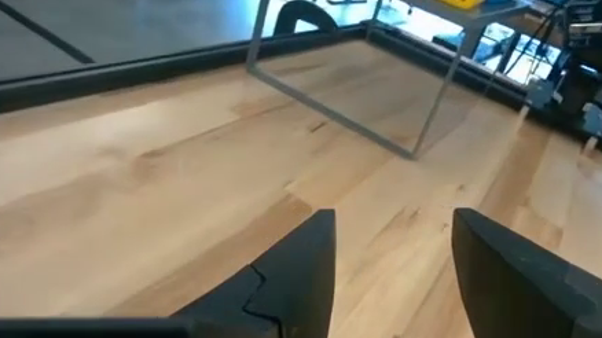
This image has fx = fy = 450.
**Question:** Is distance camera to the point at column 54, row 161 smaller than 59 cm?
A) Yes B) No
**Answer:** A) Yes

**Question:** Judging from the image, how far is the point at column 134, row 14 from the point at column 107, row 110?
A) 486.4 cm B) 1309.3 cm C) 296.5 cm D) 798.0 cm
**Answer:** C) 296.5 cm

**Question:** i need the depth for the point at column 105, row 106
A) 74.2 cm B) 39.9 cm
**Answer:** B) 39.9 cm

